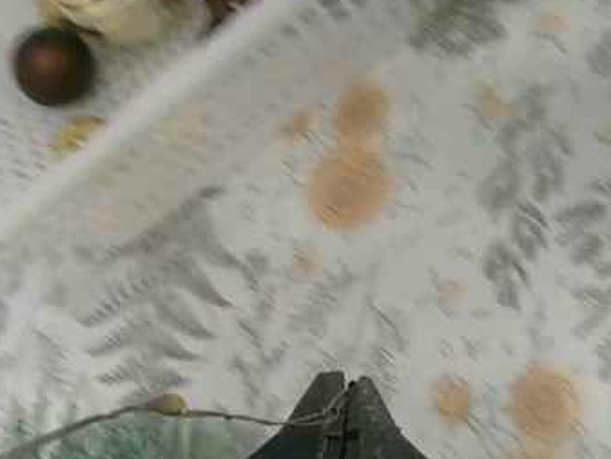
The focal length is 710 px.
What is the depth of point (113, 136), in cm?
27.6
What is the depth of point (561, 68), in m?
0.322
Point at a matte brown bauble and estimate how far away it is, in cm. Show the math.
Position in the image: (55, 60)
Opposite edges: (15, 67), (95, 67)
Apparent span = 95 - 15 = 80 px
True span ≈ 4.4 cm
Depth = focal length × true span / apparent span = 710 × 4.4 / 80 = 39.1 cm
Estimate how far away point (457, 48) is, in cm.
34.6
